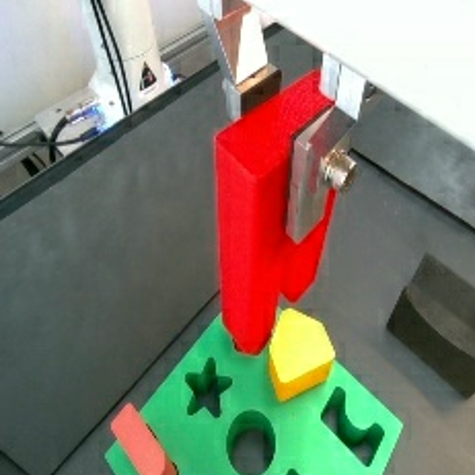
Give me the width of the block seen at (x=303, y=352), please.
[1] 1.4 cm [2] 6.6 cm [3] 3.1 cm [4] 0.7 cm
[2]
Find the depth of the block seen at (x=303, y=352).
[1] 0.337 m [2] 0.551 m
[1]
